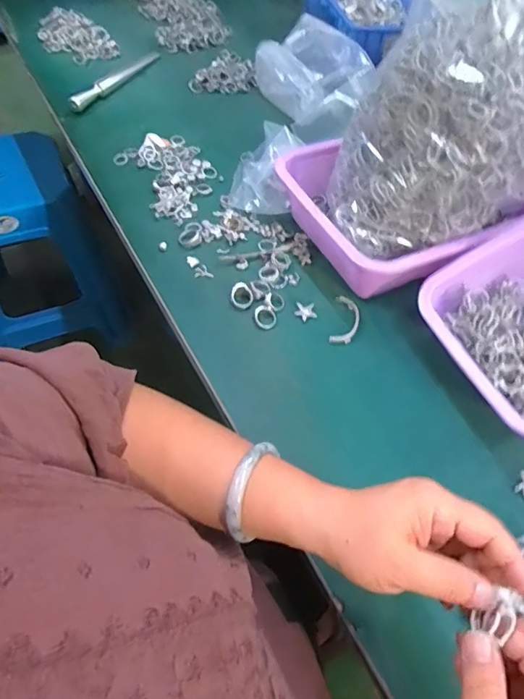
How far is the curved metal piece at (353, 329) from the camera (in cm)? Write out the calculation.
Edge pixels: (345, 296), (337, 345)
Actual size ≈ 5.5 cm
Size in the image = √((345 - 337)² + (345 - 296)²) = 50 px
Focal length ≈ 470 px
Distance = focal length × actual size / size in the image = 470 × 5.5 / 50 = 51.7 cm
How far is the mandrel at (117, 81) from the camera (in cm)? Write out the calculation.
Edge pixels: (70, 108), (160, 55)
Actual size ≈ 17.5 cm
Size in the image = √((160 - 70)² + (108 - 55)²) = 104 px
Distance = focal length × actual size / size in the image = 470 × 17.5 / 104 = 79.1 cm
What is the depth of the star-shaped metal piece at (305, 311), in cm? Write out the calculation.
Edge pixels: (294, 313), (316, 313)
Actual size ≈ 2.5 cm
Size in the image = 316 - 294 = 22 px
Distance = focal length × actual size / size in the image = 470 × 2.5 / 22 = 53.4 cm
